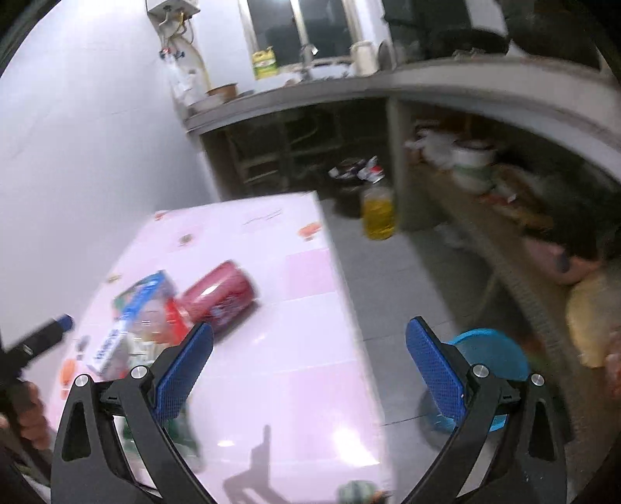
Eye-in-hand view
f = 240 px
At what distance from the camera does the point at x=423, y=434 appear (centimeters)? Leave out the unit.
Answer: 45.3
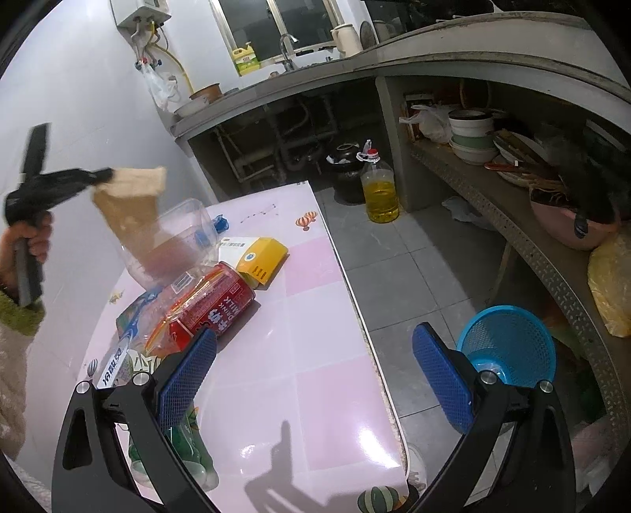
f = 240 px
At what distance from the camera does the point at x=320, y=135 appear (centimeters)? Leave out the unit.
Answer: 133.5
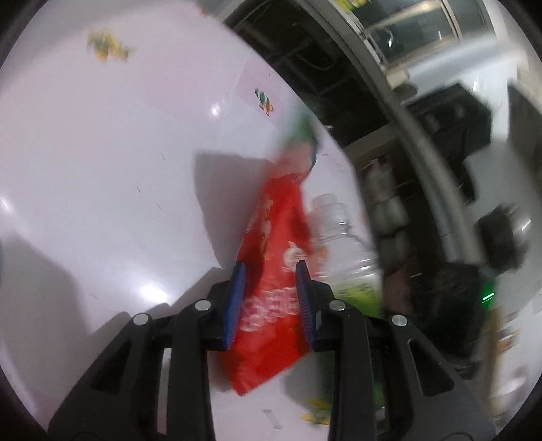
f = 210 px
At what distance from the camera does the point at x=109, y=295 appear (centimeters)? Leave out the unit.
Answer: 7.2
